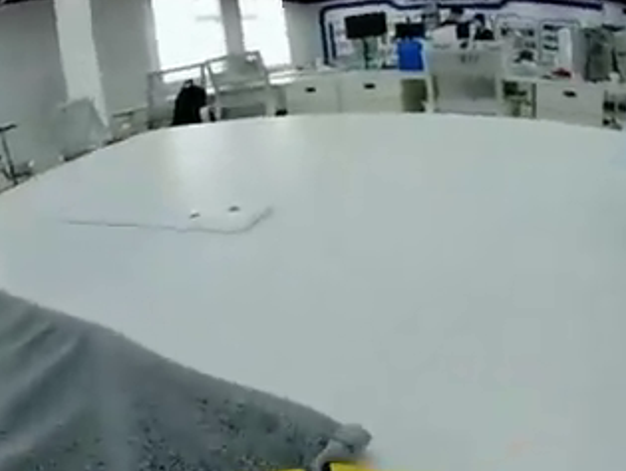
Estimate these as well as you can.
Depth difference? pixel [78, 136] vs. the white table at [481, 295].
2.89 meters

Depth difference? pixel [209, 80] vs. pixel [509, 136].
2.24 meters

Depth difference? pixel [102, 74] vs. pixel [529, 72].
1.42 meters

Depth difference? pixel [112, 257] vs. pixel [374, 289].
0.08 meters

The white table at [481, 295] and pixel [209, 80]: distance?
2.95 meters

